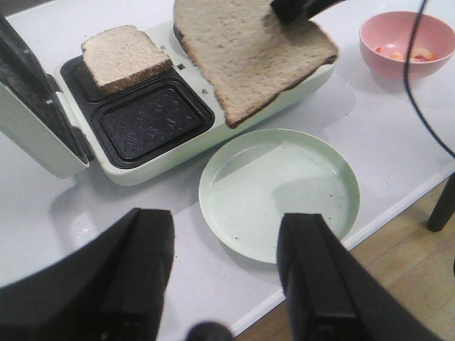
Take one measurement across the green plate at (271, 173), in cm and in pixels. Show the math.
True span ~ 18.3 cm
Edges: (205, 218), (349, 166)
Apparent span = sqrt((349 - 205)**2 + (218 - 166)**2) = 153 px
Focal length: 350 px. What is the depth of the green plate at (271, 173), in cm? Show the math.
Distance from the camera = focal length * true span / apparent span = 350 * 18.3 / 153 = 41.9 cm
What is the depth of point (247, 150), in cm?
46.4
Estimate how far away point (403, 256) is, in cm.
116.9
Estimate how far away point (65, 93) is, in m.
0.484
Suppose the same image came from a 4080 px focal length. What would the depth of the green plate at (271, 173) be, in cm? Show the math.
Distance from the camera = focal length * true span / apparent span = 4080 * 18.3 / 153 = 488.0 cm
